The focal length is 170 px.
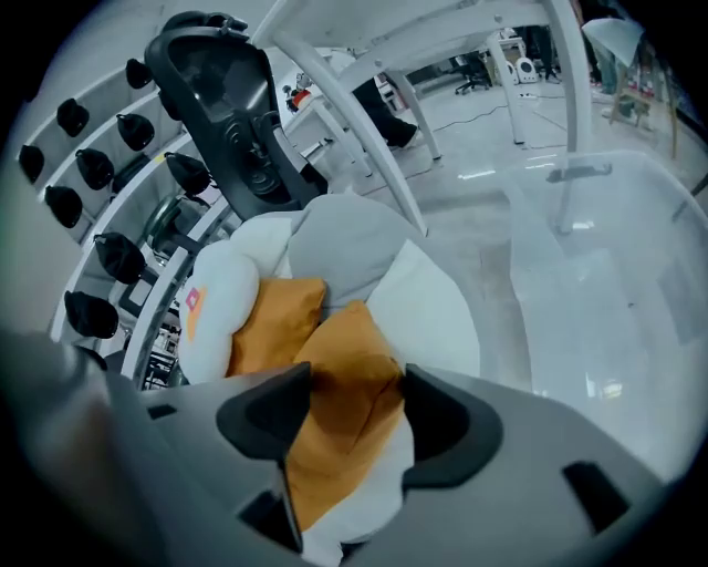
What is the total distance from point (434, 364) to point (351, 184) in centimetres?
160.3

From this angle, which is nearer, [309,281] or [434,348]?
[434,348]

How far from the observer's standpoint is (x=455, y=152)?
791 millimetres

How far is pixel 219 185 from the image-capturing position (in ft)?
1.046

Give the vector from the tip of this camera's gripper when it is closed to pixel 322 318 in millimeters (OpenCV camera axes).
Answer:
(-54, 7, 172)

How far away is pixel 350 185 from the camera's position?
1414 millimetres

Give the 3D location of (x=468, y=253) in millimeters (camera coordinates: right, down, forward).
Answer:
(356, -97, 477)

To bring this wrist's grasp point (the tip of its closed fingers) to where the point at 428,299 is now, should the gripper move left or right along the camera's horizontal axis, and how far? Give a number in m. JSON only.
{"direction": "right", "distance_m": 0.099}

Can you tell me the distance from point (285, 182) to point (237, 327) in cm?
44.0

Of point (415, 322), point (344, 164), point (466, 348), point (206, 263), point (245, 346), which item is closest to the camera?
point (466, 348)

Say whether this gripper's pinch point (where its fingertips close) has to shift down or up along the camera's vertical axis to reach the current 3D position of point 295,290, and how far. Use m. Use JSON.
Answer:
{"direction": "up", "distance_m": 0.041}

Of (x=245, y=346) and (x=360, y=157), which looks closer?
(x=245, y=346)

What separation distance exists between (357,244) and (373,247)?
0.026m

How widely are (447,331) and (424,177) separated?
3.151 feet

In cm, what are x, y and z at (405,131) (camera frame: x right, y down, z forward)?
(39.5, -127.0, 108.2)

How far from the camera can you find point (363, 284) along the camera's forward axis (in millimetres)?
262

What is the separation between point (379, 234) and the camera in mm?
261

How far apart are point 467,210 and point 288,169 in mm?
655

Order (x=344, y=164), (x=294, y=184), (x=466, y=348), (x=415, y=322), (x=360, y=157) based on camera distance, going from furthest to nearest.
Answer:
(x=344, y=164), (x=360, y=157), (x=294, y=184), (x=415, y=322), (x=466, y=348)

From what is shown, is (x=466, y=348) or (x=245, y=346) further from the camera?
(x=245, y=346)

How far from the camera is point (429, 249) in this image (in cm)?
24.1

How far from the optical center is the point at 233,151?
31.2 centimetres

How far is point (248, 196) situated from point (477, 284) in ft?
2.212

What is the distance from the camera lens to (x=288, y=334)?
0.810ft

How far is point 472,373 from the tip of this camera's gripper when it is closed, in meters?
0.156

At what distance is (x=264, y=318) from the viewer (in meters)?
0.241

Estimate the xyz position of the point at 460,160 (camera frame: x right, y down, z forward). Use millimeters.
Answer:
(577, -693, 725)
